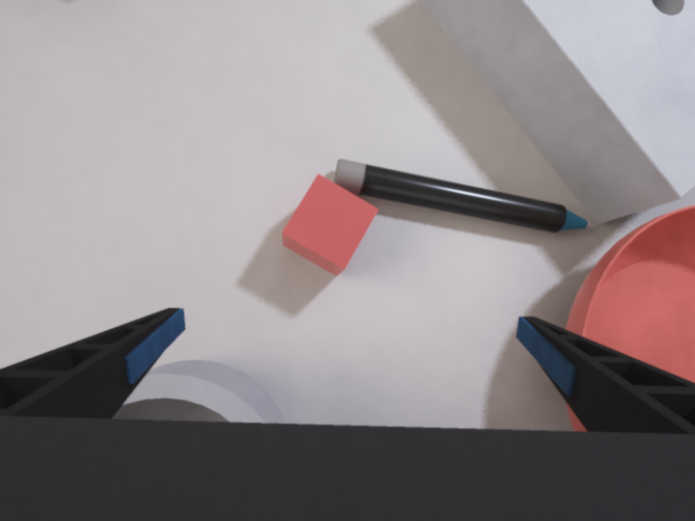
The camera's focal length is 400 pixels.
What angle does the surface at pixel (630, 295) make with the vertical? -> approx. 90°
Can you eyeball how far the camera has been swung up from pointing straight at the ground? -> approx. 11°
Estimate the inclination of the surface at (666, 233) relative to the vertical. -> approx. 39°
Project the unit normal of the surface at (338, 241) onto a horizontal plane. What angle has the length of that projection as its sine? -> approx. 0°
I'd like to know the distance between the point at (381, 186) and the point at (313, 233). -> approx. 5 cm
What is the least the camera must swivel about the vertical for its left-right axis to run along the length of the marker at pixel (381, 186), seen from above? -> approx. 9°
